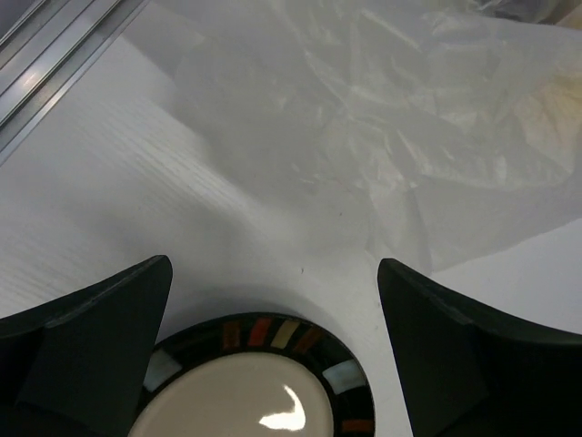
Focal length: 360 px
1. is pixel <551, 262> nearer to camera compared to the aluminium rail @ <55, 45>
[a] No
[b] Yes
a
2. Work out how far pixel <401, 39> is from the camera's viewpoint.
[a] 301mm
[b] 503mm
a
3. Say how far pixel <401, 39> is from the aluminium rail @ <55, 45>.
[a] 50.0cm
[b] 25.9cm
b
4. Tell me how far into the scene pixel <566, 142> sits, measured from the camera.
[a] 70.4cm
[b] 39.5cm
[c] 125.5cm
b
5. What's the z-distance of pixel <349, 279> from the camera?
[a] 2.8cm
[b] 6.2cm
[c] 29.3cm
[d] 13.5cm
c
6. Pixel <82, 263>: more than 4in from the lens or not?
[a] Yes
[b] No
a
